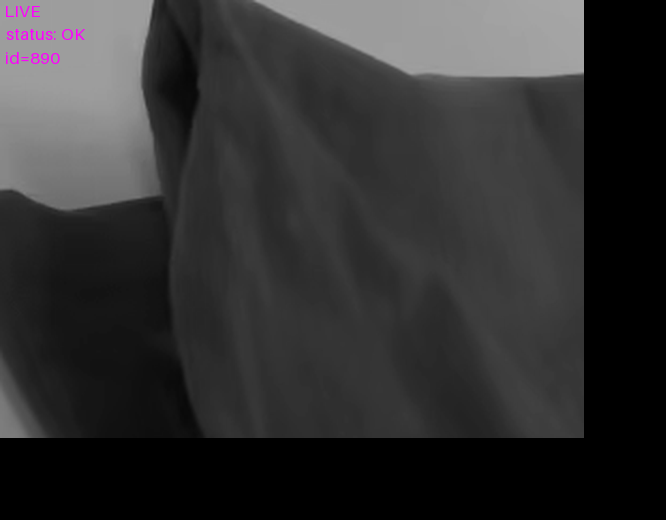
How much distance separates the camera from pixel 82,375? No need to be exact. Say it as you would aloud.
Twenty-six centimetres.
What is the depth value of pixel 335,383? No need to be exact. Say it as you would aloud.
Twenty-four centimetres.
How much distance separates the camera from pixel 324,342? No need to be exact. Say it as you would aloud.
Twenty-four centimetres.
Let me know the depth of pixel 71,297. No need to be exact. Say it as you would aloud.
Twenty-seven centimetres.
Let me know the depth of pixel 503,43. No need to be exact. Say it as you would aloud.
Forty-two centimetres.
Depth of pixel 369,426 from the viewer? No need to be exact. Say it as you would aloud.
Twenty-four centimetres.
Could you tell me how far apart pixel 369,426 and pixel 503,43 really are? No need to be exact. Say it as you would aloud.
Twenty-two centimetres.
